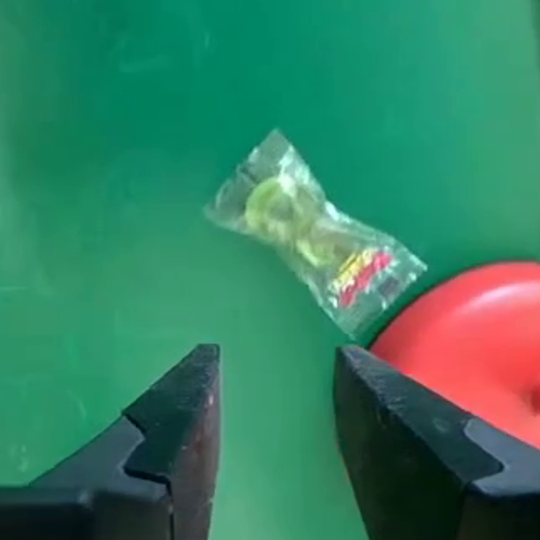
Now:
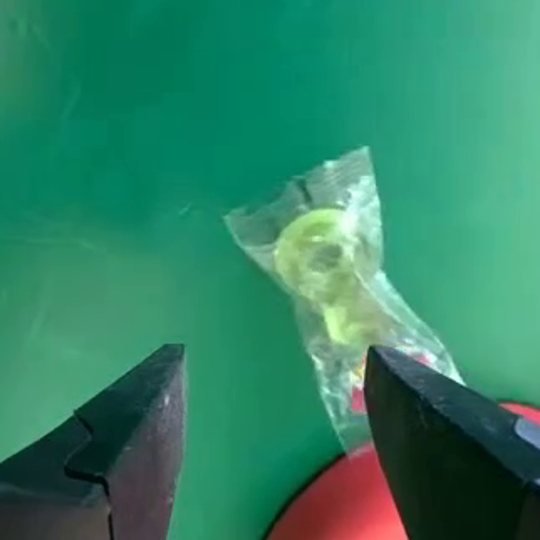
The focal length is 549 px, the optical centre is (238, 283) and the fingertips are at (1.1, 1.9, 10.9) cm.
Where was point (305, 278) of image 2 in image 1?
[273, 229]
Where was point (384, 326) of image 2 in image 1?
[346, 240]
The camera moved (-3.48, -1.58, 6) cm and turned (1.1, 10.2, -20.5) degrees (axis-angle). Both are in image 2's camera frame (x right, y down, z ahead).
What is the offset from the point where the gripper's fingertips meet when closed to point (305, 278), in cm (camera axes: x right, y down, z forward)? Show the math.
Same point in image 1: (273, 229)
Lens distortion: small
Without the rotation = (273, 229) rotated by (-1.1, -10.2, 20.5) degrees = (192, 238)
Shift in x = 192 - 305 = -113 px
Pixels from centre = 192 - 238 = -46 px
Depth = (focal length * move right - pixels from centre * move ahead) / shift = (549 * (-3.48) - (-46) * 6) / (-113) = (-1910.52 - (-276)) / (-113) = -1634.52 / (-113) = 14.5 cm
Right of the camera = (x - centre x) * depth / focal length = (305 - 238) * 14.5 / 549 = 1.8 cm
Down from the camera = (y - centre y) * depth / focal length = (278 - 283) * 14.5 / 549 = -0.1 cm
From the fingertips = (right, down, depth) - fingertips = (1.8, -0.1, 14.5) - (1.1, 1.9, 10.9) = (0.7, -2.0, 3.6) cm
Between the fingers? no
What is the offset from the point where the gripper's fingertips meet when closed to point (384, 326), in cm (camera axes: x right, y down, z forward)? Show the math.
Same point in image 1: (346, 240)
Lens distortion: small
Without the rotation = (346, 240) rotated by (-1.1, -10.2, 20.5) degrees = (255, 274)
Shift in x = 255 - 384 = -129 px
Pixels from centre = 255 - 238 = 17 px
Depth = (focal length * move right - pixels from centre * move ahead) / shift = (549 * (-3.48) - 17 * 6) / (-129) = (-1910.52 - 102) / (-129) = -2012.52 / (-129) = 15.6 cm
Right of the camera = (x - centre x) * depth / focal length = (384 - 238) * 15.6 / 549 = 4.1 cm
Down from the camera = (y - centre y) * depth / focal length = (326 - 283) * 15.6 / 549 = 1.2 cm
From the fingertips = (right, down, depth) - fingertips = (4.1, 1.2, 15.6) - (1.1, 1.9, 10.9) = (3.0, -0.7, 4.7) cm
Between the fingers? no
